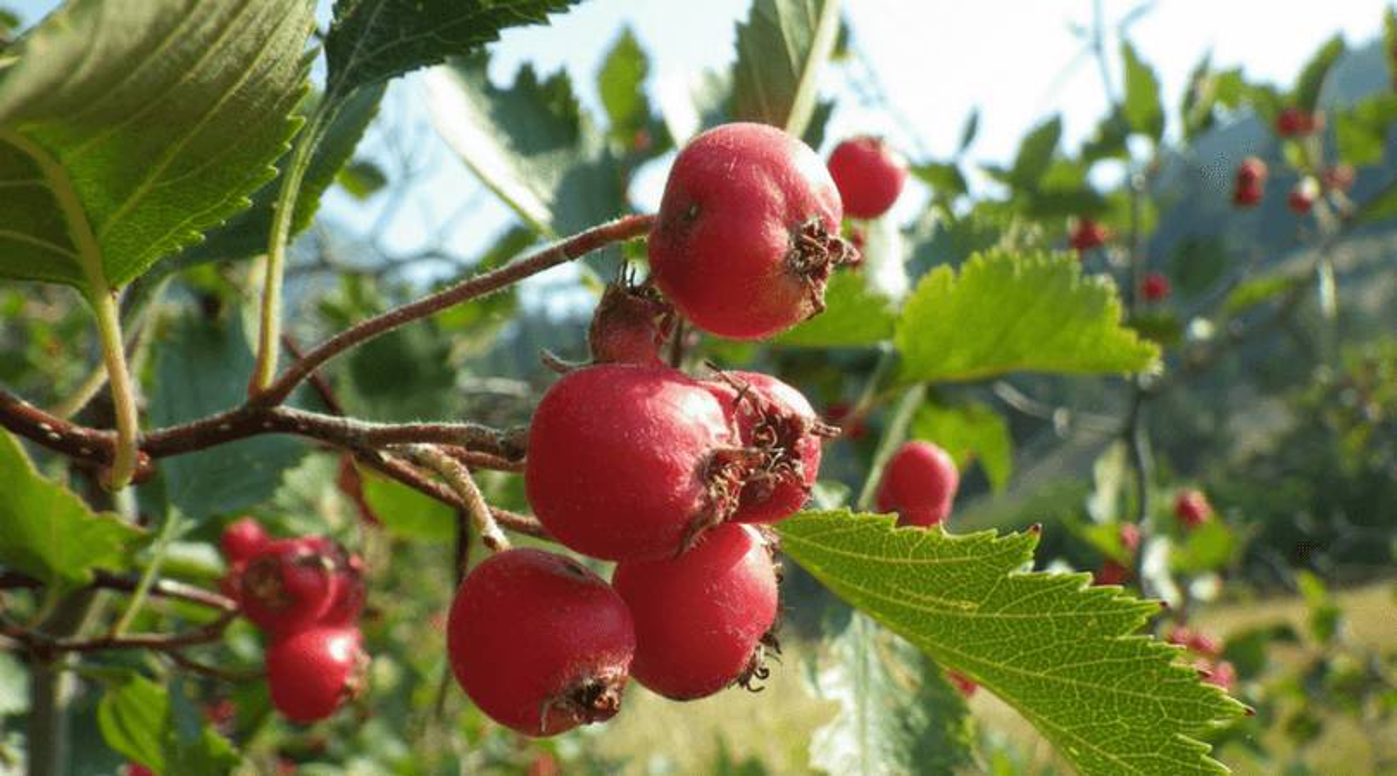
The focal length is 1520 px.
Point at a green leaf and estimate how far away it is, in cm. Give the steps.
Position in the image: (1016, 319)
Edge pixels: (899, 319), (1154, 347)
Size in pixels = sqrt((1154 - 899)**2 + (347 - 319)**2) = 257 px
Physical size ~ 2.4 cm
Depth = focal length * physical size / size in pixels = 1520 * 2.4 / 257 = 14.2 cm
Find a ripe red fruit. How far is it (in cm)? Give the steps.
Position in the image: (632, 461)
Edge pixels: (528, 459), (744, 463)
Size in pixels = sqrt((744 - 528)**2 + (463 - 459)**2) = 216 px
Physical size ~ 1.2 cm
Depth = focal length * physical size / size in pixels = 1520 * 1.2 / 216 = 8.4 cm
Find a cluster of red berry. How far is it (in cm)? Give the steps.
Position in the image: (675, 450)
Edge pixels: (545, 735), (809, 150)
Size in pixels = sqrt((809 - 545)**2 + (735 - 150)**2) = 642 px
Physical size ~ 3.8 cm
Depth = focal length * physical size / size in pixels = 1520 * 3.8 / 642 = 9.0 cm
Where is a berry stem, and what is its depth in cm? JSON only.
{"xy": [463, 492], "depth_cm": 9.5}
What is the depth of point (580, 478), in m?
0.09
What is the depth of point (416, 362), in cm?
18.1
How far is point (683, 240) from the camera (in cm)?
9.0
